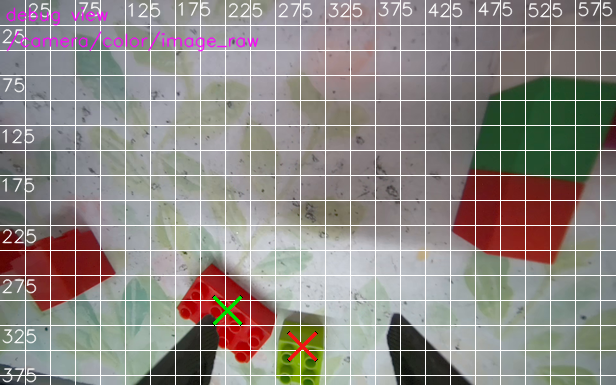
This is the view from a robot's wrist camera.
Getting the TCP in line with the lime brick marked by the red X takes 0.0 in left and 2.4 in down.
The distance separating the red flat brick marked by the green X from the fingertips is 3.1 in.
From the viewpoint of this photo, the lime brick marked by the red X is 5.8 in away.
